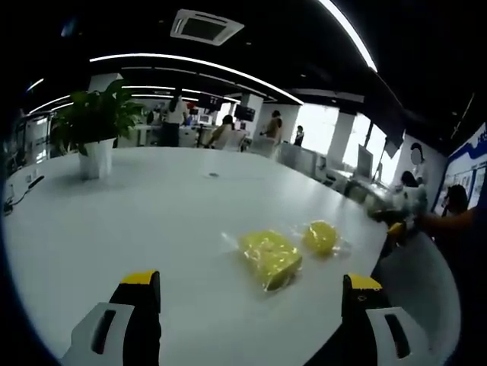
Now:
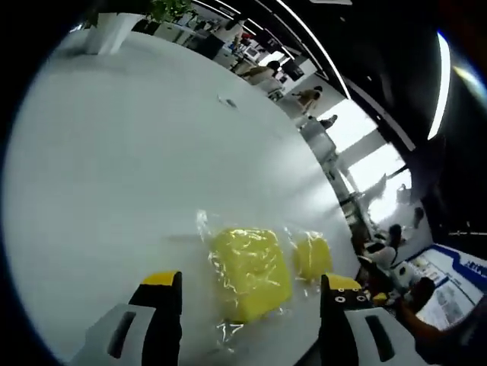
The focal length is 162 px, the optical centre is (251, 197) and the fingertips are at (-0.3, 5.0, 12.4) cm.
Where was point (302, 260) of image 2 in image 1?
[310, 242]
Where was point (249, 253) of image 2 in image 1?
[261, 242]
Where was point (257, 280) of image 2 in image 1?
[272, 253]
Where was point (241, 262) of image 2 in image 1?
[258, 248]
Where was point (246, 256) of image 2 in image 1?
[260, 244]
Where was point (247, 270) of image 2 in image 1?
[263, 250]
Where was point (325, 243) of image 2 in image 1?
[327, 225]
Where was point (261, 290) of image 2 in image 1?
[277, 258]
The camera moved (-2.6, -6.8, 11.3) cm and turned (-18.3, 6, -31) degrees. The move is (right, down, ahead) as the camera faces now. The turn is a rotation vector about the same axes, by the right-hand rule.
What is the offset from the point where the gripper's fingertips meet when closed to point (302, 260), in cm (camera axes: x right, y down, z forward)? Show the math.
Match in image 1: (310, 242)
Lens distortion: small
Corrected for the turn = (310, 242) rotated by (18.3, -6, 31) degrees = (274, 209)
Parallax in y = 209 - 260 = -51 px
Pixels from centre = 209 - 197 = 12 px
Depth = (focal length · move down - pixels from centre · move ahead) / parallax = (162 · (-6.8) - 12 · 11.3) / (-51) = (-1101.6 - 135.6) / (-51) = -1237.2 / (-51) = 24.3 cm
Right of the camera ≈ 8.4 cm
Down from the camera ≈ 10.4 cm
Offset = (right, down, depth) - fingertips = (8.4, 10.4, 24.3) - (-0.3, 5.0, 12.4) = (8.7, 5.4, 11.9) cm
Is that point where the fingertips would close? no
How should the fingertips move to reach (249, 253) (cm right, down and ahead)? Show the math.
Match in image 1: (261, 242)
Lens distortion: small
Corrected for the turn = (261, 242) rotated by (18.3, -6, 31) degrees = (234, 186)
Parallax in y = 186 - 253 = -67 px
Pixels from centre = 186 - 197 = -11 px
Depth = (focal length · move down - pixels from centre · move ahead) / parallax = (162 · (-6.8) - (-11) · 11.3) / (-67) = (-1101.6 - (-124.3)) / (-67) = -977.3 / (-67) = 14.6 cm
Right of the camera ≈ -0.2 cm
Down from the camera ≈ 5.3 cm
Offset = (right, down, depth) - fingertips = (-0.2, 5.3, 14.6) - (-0.3, 5.0, 12.4) = (0.1, 0.3, 2.2) cm
Is that point where the fingertips would close? no
